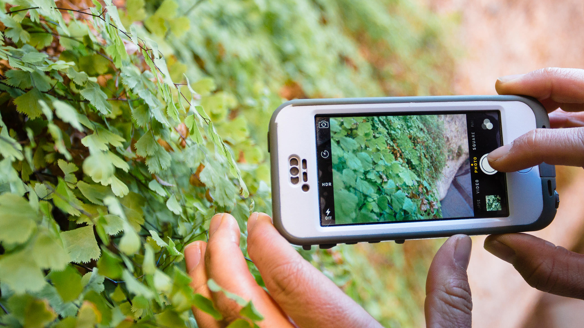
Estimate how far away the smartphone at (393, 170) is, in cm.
57.9
